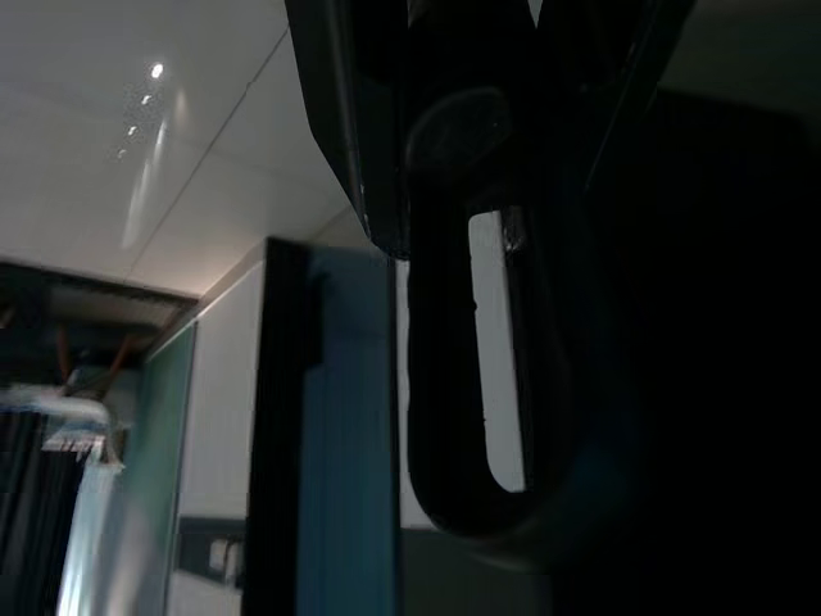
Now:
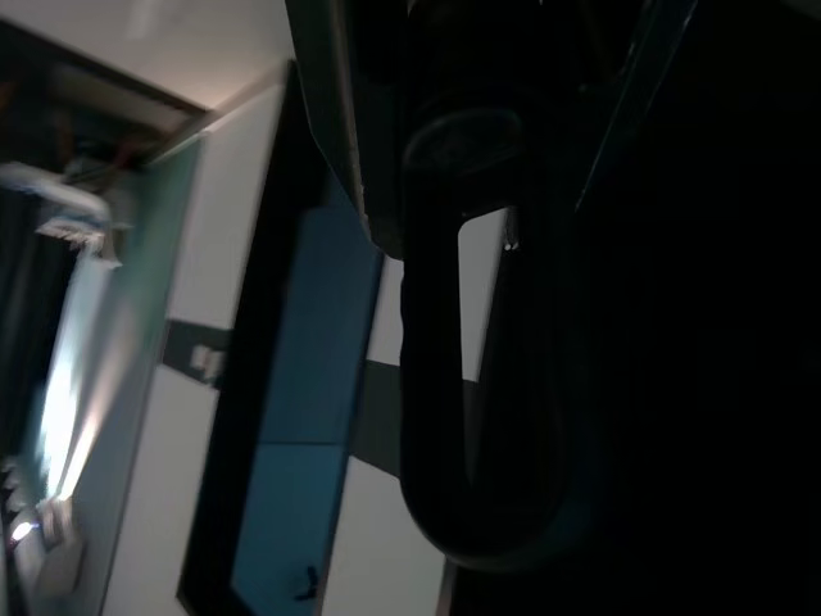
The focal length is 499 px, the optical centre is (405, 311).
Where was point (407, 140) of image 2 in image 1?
on the gripper
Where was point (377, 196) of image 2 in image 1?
on the gripper
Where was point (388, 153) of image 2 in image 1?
on the gripper
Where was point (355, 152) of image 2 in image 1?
on the gripper
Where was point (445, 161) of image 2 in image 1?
on the gripper
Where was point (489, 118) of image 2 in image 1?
on the gripper
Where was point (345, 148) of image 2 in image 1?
on the gripper
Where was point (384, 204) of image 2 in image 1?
on the gripper
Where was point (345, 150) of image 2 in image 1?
on the gripper
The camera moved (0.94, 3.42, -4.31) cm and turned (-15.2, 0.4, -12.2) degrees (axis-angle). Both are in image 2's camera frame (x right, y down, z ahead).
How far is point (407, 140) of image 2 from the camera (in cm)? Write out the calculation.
Match in image 1: it moves with the camera, so can't triangulate
Depth ~ 6.5 cm
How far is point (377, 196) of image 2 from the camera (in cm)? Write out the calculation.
Match in image 1: it moves with the camera, so can't triangulate
Depth ~ 7.3 cm
